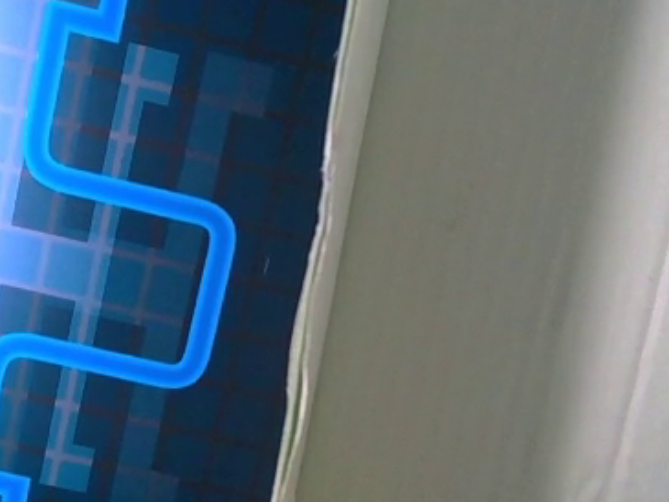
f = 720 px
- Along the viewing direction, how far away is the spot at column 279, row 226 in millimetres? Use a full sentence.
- The spot at column 279, row 226 sits 487 millimeters from the camera.
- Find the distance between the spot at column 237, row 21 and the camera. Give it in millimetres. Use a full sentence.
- The picture puts the spot at column 237, row 21 at a depth of 476 millimeters.
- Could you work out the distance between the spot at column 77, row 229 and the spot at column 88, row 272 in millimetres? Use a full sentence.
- The spot at column 77, row 229 and the spot at column 88, row 272 are 29 millimeters apart.
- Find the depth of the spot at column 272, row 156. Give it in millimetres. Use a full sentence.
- The picture puts the spot at column 272, row 156 at a depth of 484 millimeters.
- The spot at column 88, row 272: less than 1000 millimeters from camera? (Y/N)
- Y
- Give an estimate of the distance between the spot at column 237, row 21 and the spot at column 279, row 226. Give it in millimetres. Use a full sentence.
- The distance of the spot at column 237, row 21 from the spot at column 279, row 226 is about 136 millimeters.
